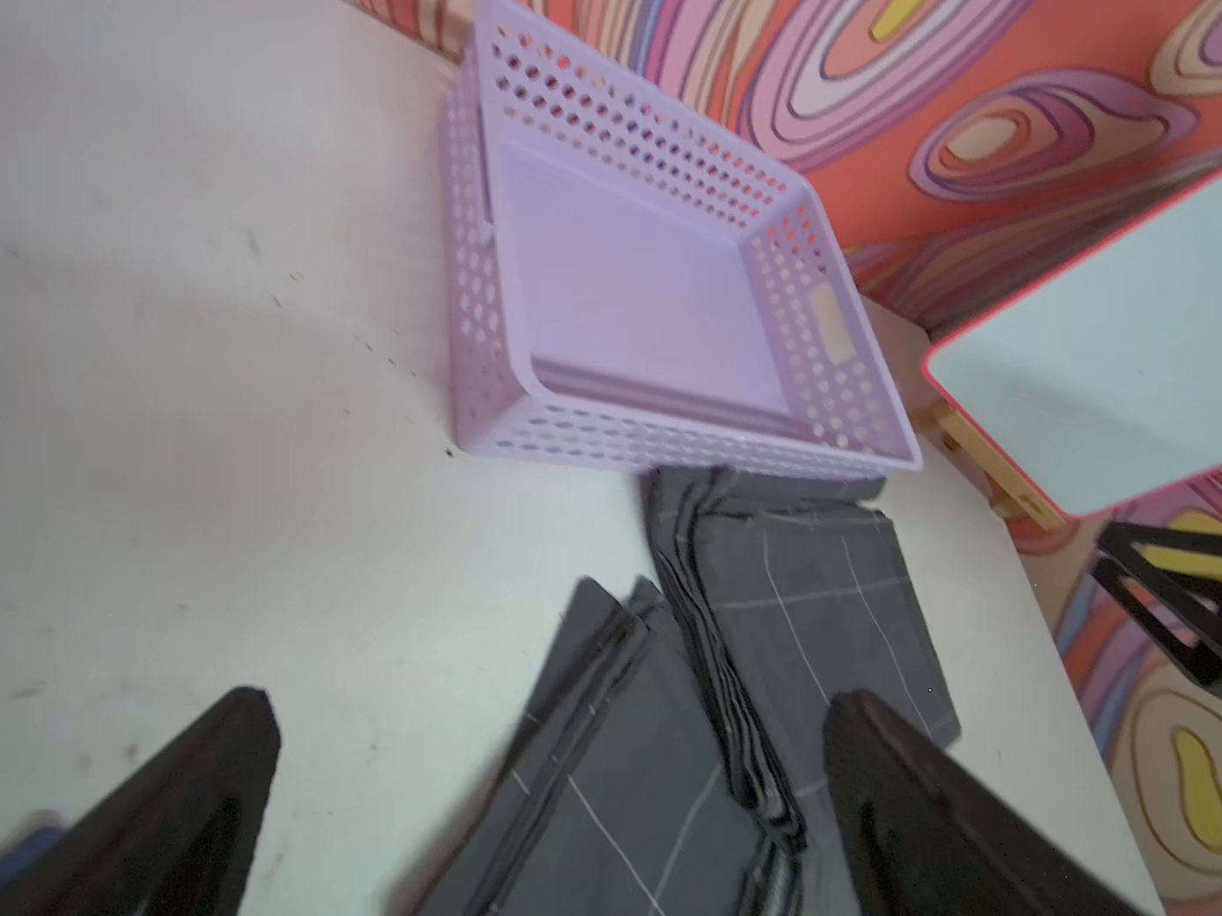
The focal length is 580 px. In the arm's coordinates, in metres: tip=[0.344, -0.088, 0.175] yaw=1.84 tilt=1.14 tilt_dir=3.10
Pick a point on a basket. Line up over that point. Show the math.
Basket: at (658, 328)
Going straight down, the gripper lands at: (299, 767)
Error right in the picture ≈ 0.198 m
Error up in the picture ≈ 0.265 m
Picture right, in the arm's axes = (cos(yaw), sin(yaw)) = (cos(1.84), sin(1.84)) = (-0.266, 0.964)
Picture up, in the arm's axes = (-sin(yaw), cos(yaw)) = (-0.964, -0.266)
Move = error right × picture right + error up × picture up = 0.198 × (-0.266, 0.964) + 0.265 × (-0.964, -0.266) = (-0.308, 0.120) m
New position = tip + move = (0.344, -0.088) + (-0.308, 0.120) = (0.036, 0.032) m
Length of the move = √((-0.308)² + 0.120²) = 0.331 m
Already lined up (within 0.02 m)? 0.331 ≥ 0.02, so no
